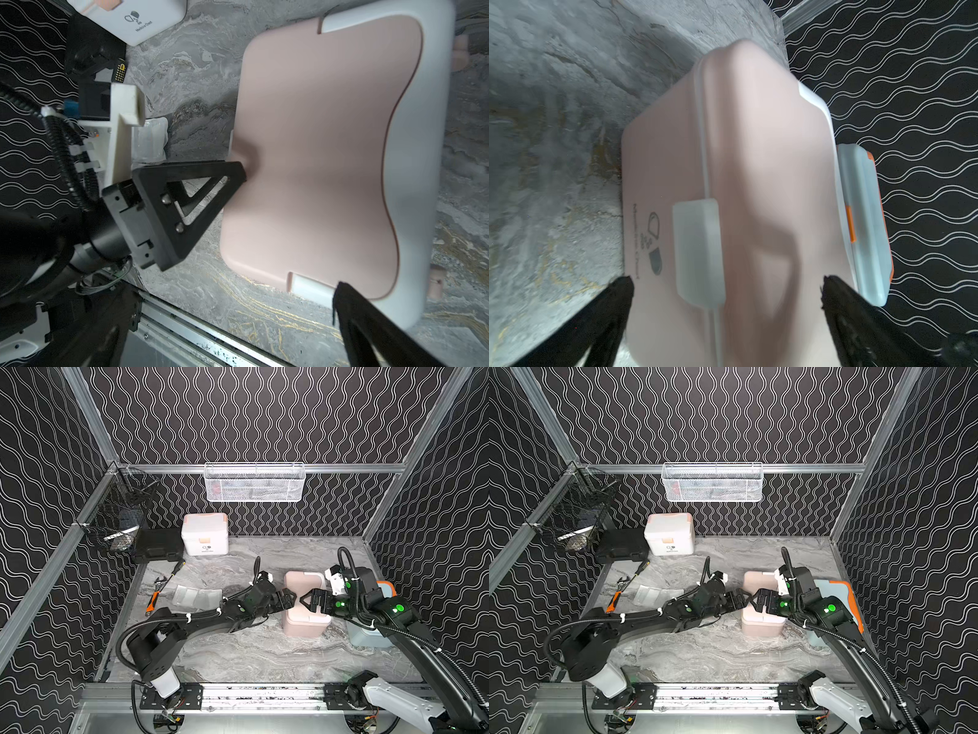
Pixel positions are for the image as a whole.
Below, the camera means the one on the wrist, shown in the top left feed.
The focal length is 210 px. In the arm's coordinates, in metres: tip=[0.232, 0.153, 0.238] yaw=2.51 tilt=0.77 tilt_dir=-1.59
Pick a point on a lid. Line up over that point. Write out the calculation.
Lid: at (316, 158)
Spot straight below the gripper: (293, 255)
Offset right in the image ~ 0.025 m
Offset up in the image ~ 0.079 m
Image right, in the arm's axes = (cos(yaw), sin(yaw)) = (cos(2.51), sin(2.51)) = (-0.807, 0.590)
Image up, in the arm's axes = (-sin(yaw), cos(yaw)) = (-0.590, -0.807)
Move = offset right * image right + offset up * image up = 0.025 * (-0.807, 0.590) + 0.079 * (-0.590, -0.807) = (-0.067, -0.049) m
Goal = tip + move = (0.232, 0.153) + (-0.067, -0.049) = (0.165, 0.104) m
Length of the move = sqrt((-0.067)**2 + (-0.049)**2) = 0.083 m
Already lined up (within 0.02 m)? 0.083 >= 0.02, so no
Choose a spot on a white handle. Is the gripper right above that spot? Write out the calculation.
White handle: at (411, 158)
Spot straight below the gripper: (293, 255)
Offset right in the image ~ 0.088 m
Offset up in the image ~ 0.072 m
Image right, in the arm's axes = (cos(yaw), sin(yaw)) = (cos(2.51), sin(2.51)) = (-0.807, 0.590)
Image up, in the arm's axes = (-sin(yaw), cos(yaw)) = (-0.590, -0.807)
Move = offset right * image right + offset up * image up = 0.088 * (-0.807, 0.590) + 0.072 * (-0.590, -0.807) = (-0.113, -0.006) m
Goal = tip + move = (0.232, 0.153) + (-0.113, -0.006) = (0.119, 0.147) m
Length of the move = sqrt((-0.113)**2 + (-0.006)**2) = 0.113 m
Lined up (within 0.02 m)? 0.113 >= 0.02, so no
